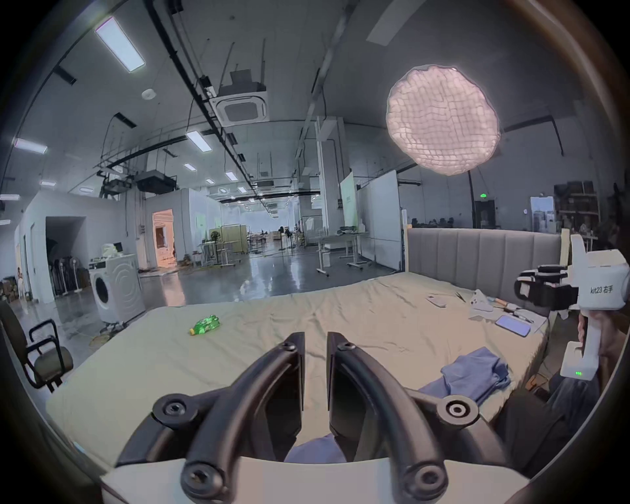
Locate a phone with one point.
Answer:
(513, 326)

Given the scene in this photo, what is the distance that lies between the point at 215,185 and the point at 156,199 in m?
2.677

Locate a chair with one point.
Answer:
(45, 353)

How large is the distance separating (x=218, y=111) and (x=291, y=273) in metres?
3.617

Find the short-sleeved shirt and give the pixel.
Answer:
(477, 374)

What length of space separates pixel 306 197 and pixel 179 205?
16.906 ft

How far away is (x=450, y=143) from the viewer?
95.7cm

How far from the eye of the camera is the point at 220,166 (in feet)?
22.340

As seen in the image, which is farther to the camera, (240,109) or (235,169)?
(235,169)

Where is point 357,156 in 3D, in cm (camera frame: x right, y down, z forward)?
(178.1, -413.9, 719.0)

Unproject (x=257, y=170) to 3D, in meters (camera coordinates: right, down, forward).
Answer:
(-2.595, -3.673, 7.608)

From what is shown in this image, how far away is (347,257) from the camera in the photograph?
5151 millimetres

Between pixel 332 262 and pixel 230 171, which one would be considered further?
pixel 230 171

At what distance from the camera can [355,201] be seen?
4.188m

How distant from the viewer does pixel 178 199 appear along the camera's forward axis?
5760mm

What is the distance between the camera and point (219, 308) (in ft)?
3.343

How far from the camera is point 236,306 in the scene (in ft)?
3.428

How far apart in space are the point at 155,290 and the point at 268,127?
6550mm

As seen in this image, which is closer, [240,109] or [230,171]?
[240,109]

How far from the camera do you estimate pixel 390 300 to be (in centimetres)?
93.8
